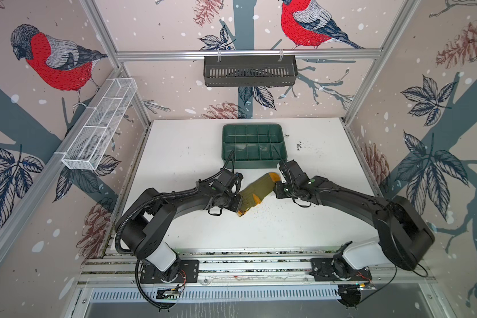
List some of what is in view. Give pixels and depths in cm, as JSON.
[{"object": "aluminium top crossbar", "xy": [122, 55], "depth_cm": 93.8}, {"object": "black hanging wire basket", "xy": [220, 71], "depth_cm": 95.2}, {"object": "white wire mesh shelf", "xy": [97, 123], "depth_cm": 78.7}]
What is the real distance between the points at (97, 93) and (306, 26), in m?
0.90
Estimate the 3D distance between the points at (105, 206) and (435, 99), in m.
1.30
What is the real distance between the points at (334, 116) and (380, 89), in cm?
29.7
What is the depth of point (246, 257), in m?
0.80
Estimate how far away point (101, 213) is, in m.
0.86
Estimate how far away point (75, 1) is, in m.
0.74
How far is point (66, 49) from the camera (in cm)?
70.4
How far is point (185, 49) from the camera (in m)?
0.94
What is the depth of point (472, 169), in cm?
58.6
